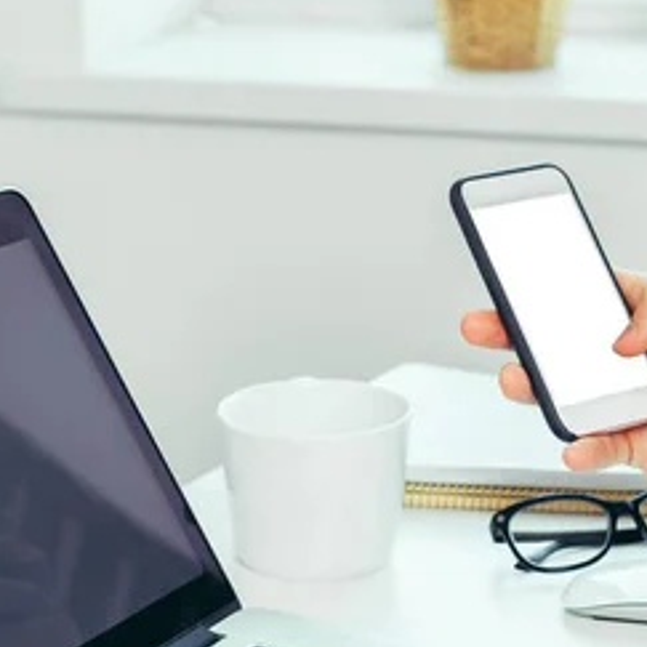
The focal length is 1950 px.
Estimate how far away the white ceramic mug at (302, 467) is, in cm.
102.5
